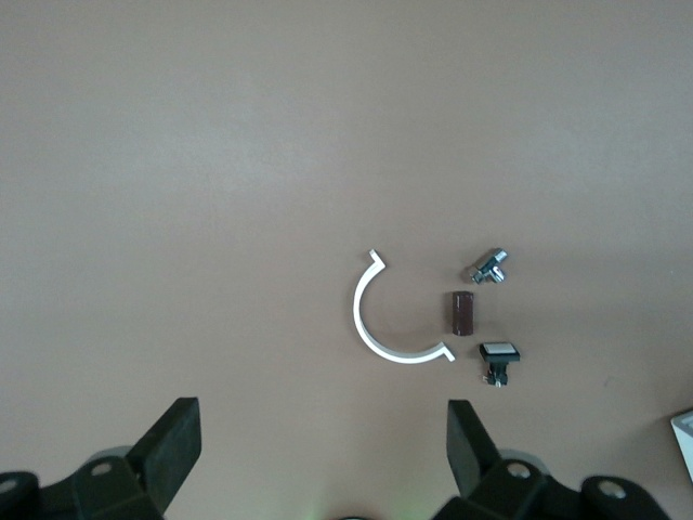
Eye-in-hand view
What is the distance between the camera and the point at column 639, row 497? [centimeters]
10.1 centimeters
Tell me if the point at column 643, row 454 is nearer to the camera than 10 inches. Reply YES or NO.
NO
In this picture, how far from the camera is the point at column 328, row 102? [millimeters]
589 millimeters
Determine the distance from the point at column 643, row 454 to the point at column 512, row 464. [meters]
0.709 meters
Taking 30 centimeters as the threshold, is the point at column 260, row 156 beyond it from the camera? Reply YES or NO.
YES
